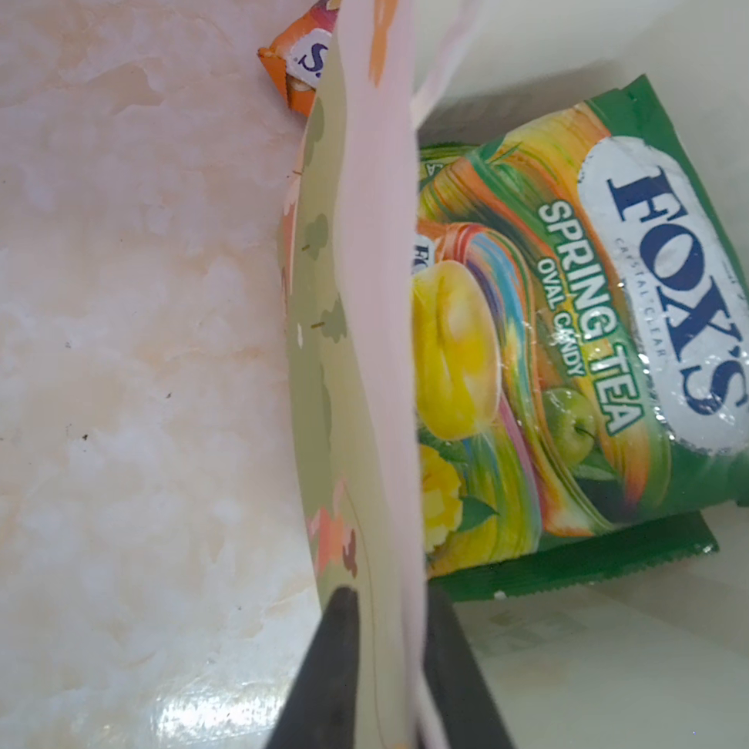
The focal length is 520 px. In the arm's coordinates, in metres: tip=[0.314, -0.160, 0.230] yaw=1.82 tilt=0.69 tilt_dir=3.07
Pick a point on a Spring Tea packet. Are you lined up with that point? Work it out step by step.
Spring Tea packet: pixel (606, 413)
Spot straight below the gripper: (390, 612)
Offset right in the picture: about 0.075 m
Offset up in the picture: about 0.034 m
Picture right, in the arm's axes = (cos(yaw), sin(yaw)) = (cos(1.82), sin(1.82)) = (-0.247, 0.969)
Picture up, in the arm's axes = (-sin(yaw), cos(yaw)) = (-0.969, -0.247)
Move = offset right * picture right + offset up * picture up = 0.075 * (-0.247, 0.969) + 0.034 * (-0.969, -0.247) = (-0.051, 0.064) m
New position = tip + move = (0.314, -0.160) + (-0.051, 0.064) = (0.263, -0.096) m
Length of the move = sqrt((-0.051)^2 + 0.064^2) = 0.082 m
Lined up (within 0.02 m)? 0.082 >= 0.02, so no
